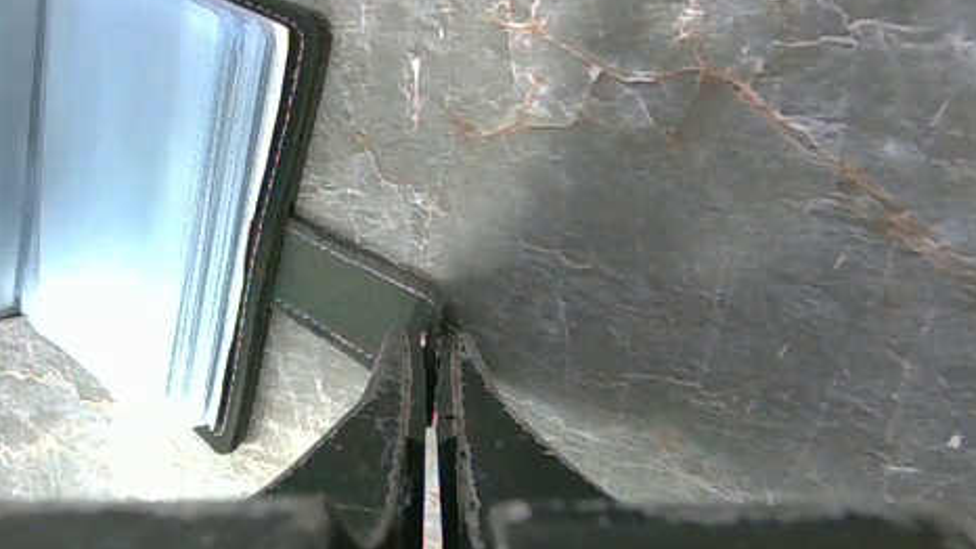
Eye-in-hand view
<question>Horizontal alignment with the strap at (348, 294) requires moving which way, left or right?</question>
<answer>left</answer>
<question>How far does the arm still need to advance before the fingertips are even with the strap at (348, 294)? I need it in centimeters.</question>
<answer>1.7 centimeters</answer>
